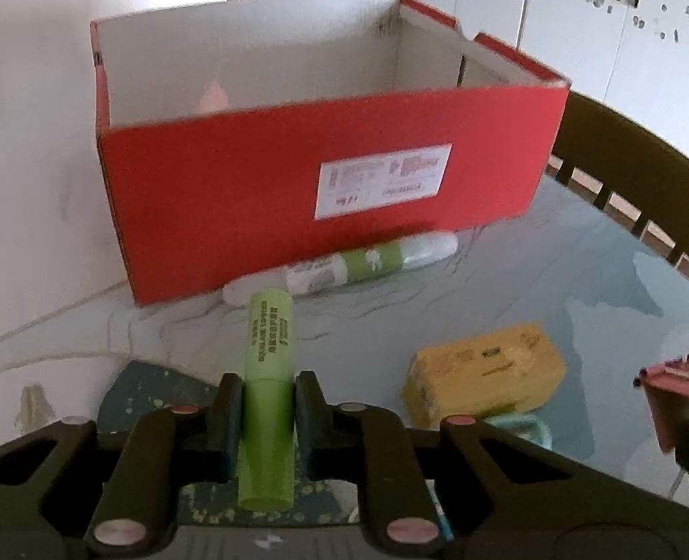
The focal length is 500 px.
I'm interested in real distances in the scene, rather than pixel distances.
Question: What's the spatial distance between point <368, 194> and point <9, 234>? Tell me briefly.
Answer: The distance is about 23.4 centimeters.

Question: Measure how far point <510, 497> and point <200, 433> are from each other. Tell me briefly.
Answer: About 6.5 centimeters, straight-line.

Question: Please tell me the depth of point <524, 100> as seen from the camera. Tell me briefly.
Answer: Its depth is about 25.4 centimeters.

